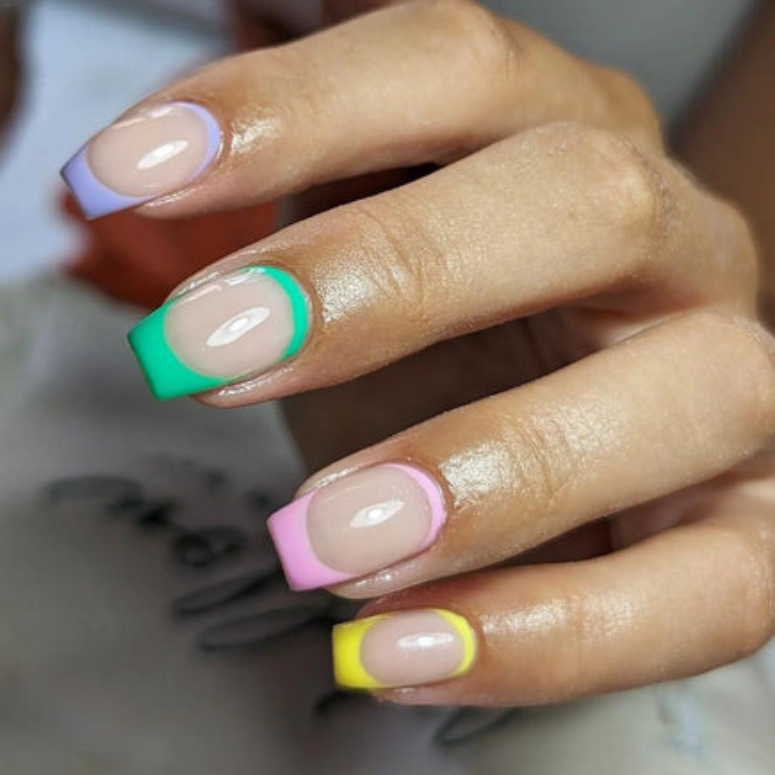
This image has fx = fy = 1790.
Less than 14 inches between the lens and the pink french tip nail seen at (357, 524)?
Yep.

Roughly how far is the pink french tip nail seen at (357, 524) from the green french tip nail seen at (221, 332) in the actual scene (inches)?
0.8 inches.

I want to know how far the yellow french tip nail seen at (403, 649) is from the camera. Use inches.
6.4 inches.

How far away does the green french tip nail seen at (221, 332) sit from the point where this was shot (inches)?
6.2 inches.

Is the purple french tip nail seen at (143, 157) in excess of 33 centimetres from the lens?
Nope.

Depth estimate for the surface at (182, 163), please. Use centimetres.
16.4 centimetres.

